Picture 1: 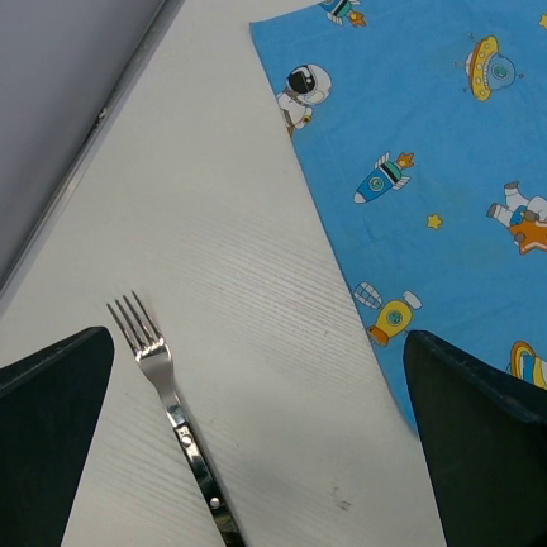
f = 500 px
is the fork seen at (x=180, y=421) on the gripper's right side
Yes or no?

No.

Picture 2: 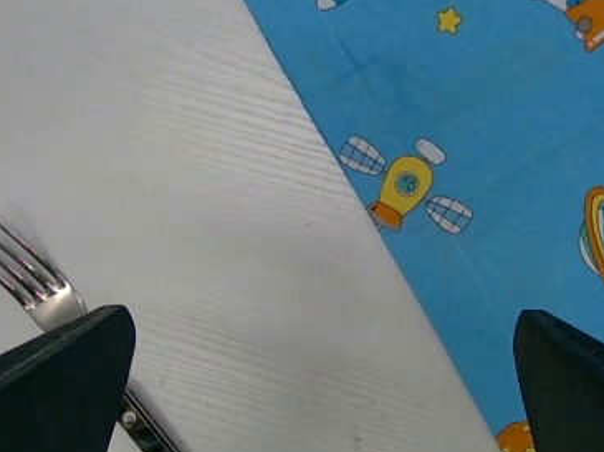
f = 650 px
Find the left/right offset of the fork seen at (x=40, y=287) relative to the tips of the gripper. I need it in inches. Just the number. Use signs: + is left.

6

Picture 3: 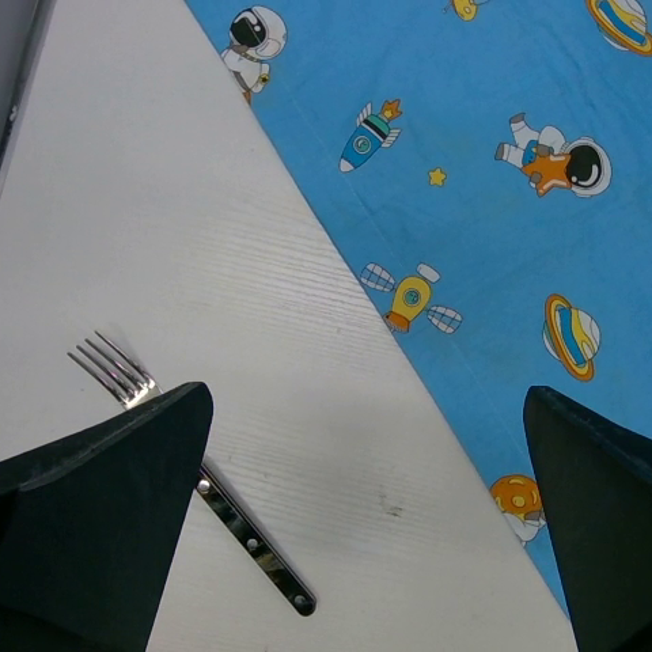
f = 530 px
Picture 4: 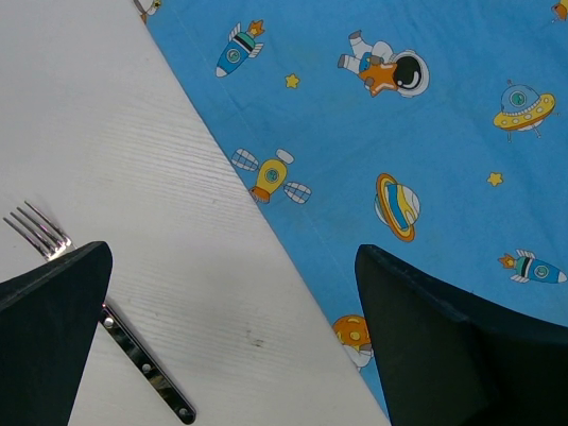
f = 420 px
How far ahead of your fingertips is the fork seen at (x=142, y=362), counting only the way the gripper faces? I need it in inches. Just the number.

1

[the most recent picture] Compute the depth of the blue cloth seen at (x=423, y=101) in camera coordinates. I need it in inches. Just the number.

14

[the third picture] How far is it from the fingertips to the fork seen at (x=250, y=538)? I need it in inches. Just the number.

8

